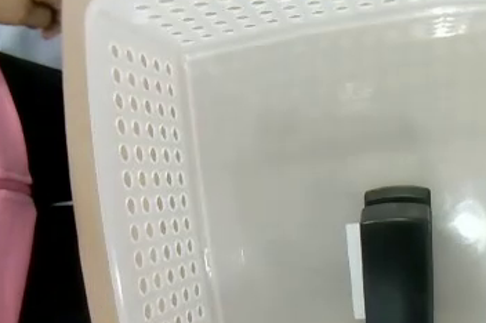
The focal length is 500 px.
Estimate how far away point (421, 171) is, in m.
0.245
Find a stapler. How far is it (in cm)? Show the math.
Pixel: (395, 314)
Edges: (365, 312), (433, 311)
Size in the image = √((433 - 365)² + (312 - 311)²) = 68 px
True size ≈ 2.8 cm
Distance from the camera = focal length × true size / size in the image = 500 × 2.8 / 68 = 20.6 cm
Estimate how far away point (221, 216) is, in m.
0.268
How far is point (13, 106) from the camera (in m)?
0.378
